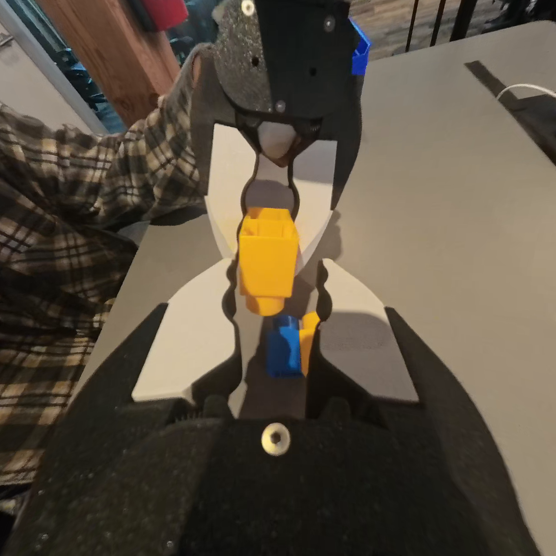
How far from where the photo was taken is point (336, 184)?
0.491ft

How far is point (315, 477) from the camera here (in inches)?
1.74

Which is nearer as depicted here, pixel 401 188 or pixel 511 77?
pixel 401 188

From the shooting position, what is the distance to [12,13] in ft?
4.460

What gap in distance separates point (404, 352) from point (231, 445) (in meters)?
0.057

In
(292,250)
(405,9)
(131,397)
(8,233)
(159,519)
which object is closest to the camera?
(159,519)

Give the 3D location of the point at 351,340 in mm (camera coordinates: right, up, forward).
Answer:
(24, -21, 77)

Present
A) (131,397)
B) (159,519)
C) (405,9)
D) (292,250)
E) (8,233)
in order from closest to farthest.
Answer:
(159,519), (131,397), (292,250), (8,233), (405,9)

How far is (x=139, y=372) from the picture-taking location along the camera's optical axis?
0.216 feet

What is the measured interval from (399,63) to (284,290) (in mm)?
648

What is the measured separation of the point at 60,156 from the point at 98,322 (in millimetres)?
229

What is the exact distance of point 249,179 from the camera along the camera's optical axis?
14.6cm

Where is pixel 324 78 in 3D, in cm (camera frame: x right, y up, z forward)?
(2.5, 10.9, 12.6)

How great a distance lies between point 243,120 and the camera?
14.0 centimetres

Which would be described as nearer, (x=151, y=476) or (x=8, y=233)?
(x=151, y=476)

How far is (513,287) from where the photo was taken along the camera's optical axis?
0.228 m

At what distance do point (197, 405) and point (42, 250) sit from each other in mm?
358

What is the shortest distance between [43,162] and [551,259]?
0.581m

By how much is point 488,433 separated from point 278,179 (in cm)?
39.7

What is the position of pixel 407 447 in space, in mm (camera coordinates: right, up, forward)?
(27, -35, 49)

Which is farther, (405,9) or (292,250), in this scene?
(405,9)

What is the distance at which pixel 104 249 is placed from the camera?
36.3 centimetres

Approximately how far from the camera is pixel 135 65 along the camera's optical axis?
1.888 ft
